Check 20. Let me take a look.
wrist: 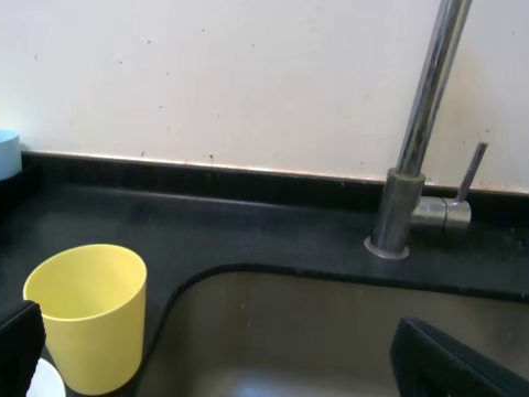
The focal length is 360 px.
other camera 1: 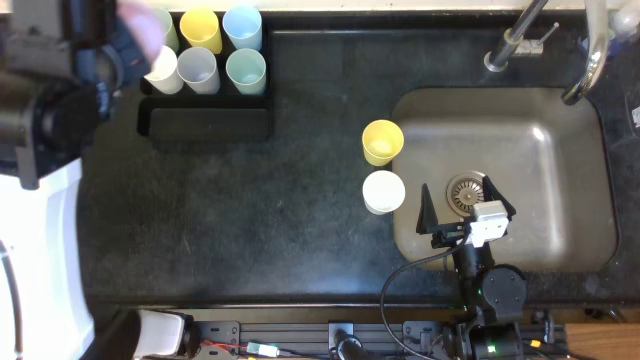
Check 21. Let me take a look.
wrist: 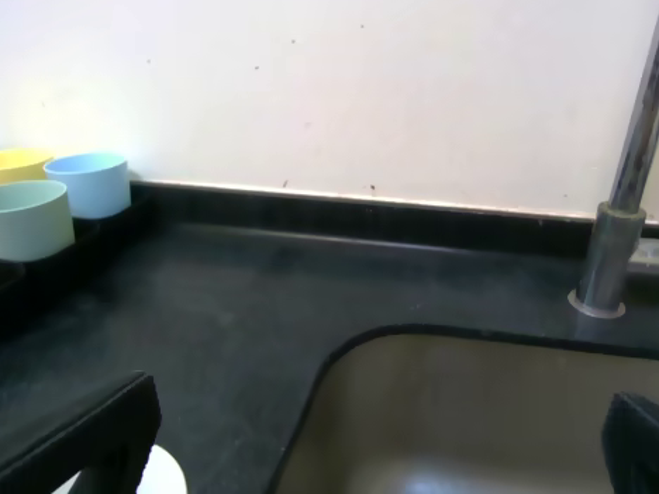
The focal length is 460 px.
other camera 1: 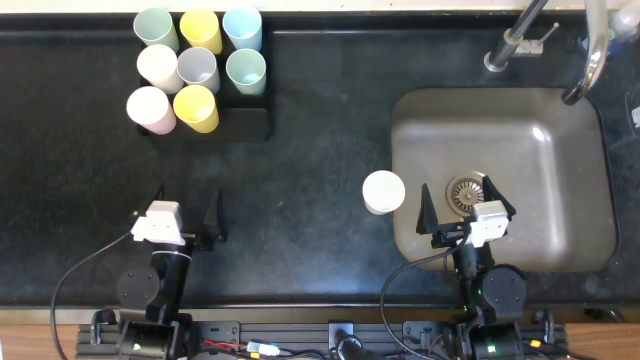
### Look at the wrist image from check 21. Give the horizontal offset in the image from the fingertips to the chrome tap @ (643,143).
18.9 cm to the right

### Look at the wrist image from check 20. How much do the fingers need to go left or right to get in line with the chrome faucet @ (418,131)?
18.7 cm to the right

